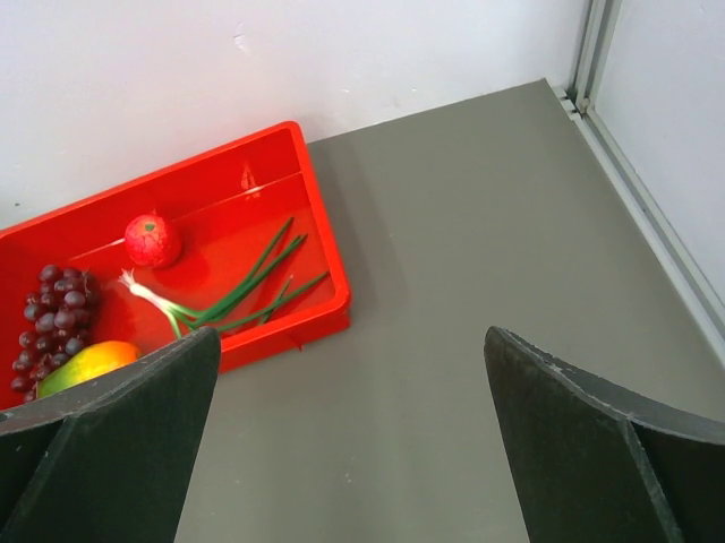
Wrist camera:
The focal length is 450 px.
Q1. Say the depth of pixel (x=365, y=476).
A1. about 40.4 centimeters

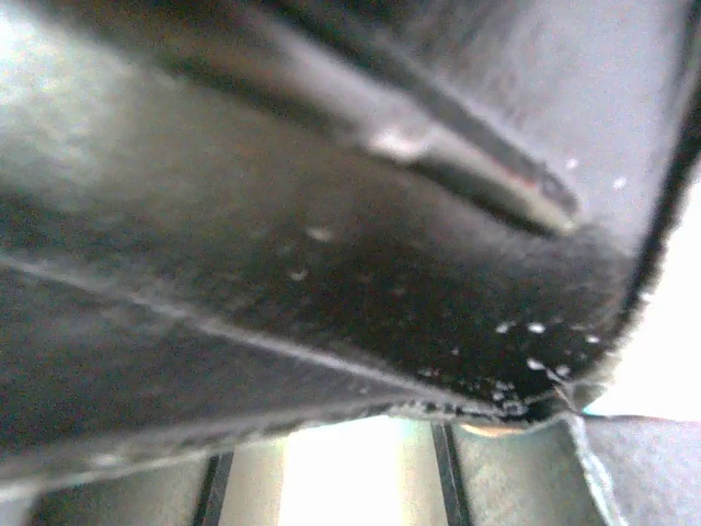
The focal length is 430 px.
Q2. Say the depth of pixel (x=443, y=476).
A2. about 6.1 centimeters

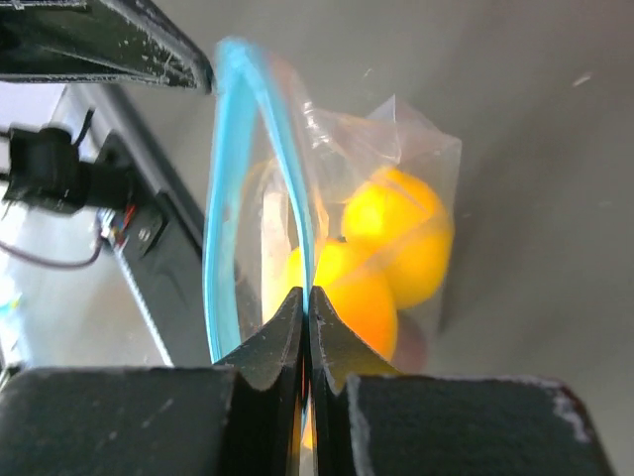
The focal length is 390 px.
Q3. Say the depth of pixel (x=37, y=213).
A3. about 72.5 centimeters

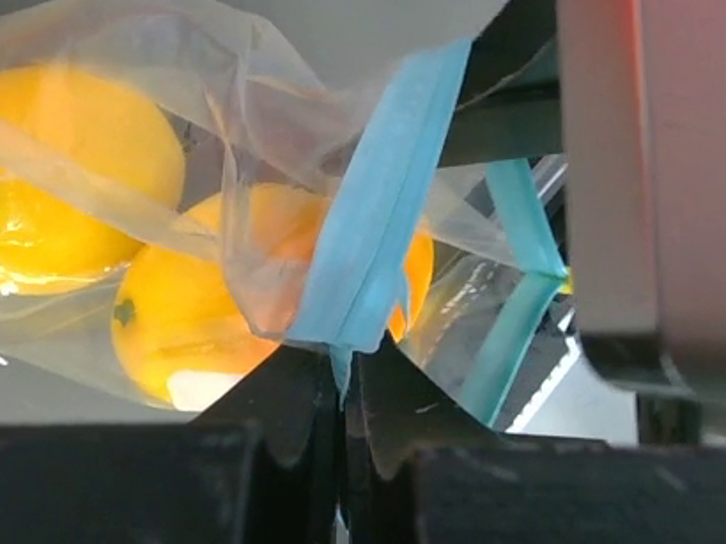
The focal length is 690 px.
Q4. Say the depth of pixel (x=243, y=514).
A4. about 3.6 centimeters

